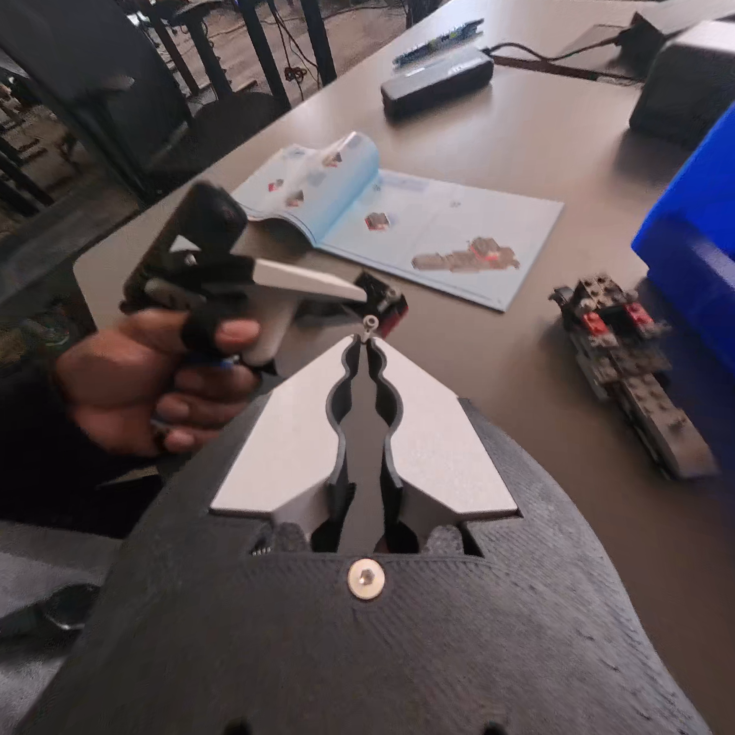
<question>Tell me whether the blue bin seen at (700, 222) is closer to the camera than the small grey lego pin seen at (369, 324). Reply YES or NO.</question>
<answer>NO</answer>
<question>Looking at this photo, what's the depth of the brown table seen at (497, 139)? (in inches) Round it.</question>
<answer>13 in</answer>
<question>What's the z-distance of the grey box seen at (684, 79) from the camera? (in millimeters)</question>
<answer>245 mm</answer>
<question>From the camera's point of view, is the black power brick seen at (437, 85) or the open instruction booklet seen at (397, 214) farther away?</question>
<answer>The black power brick</answer>
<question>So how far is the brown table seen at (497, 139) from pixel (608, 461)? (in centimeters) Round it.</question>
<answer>34 cm</answer>
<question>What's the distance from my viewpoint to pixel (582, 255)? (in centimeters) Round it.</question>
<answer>24 cm</answer>
